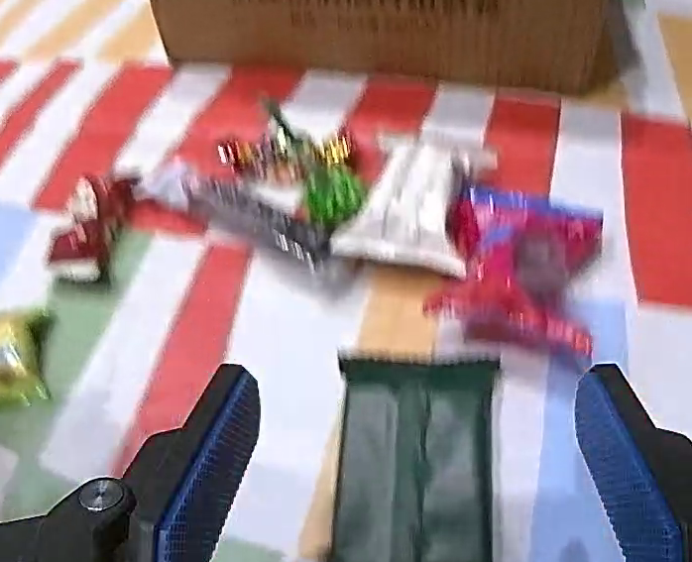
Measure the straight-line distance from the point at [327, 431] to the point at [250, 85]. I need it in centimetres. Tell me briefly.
Taking depth into account, the point at [327, 431] and the point at [250, 85] are 19.3 cm apart.

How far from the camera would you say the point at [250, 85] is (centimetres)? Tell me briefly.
The range from the camera to the point at [250, 85] is 31.1 cm.

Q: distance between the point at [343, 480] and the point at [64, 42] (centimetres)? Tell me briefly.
The real-world distance between the point at [343, 480] and the point at [64, 42] is approximately 34.4 cm.

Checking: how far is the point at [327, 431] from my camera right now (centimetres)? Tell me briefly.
The point at [327, 431] appears at a camera distance of 20.0 cm.

